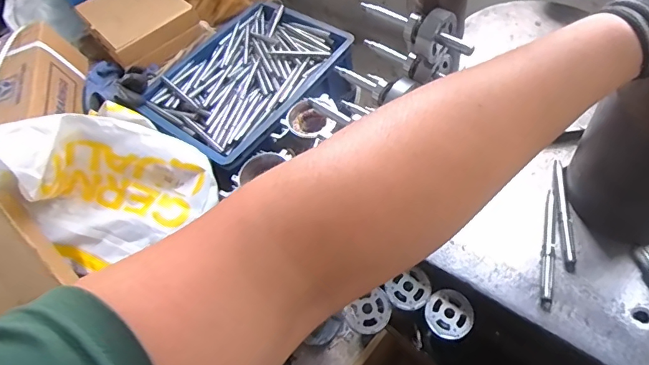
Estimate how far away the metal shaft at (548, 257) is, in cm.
50.0
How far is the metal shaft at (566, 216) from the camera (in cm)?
52.9
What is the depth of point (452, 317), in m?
0.507
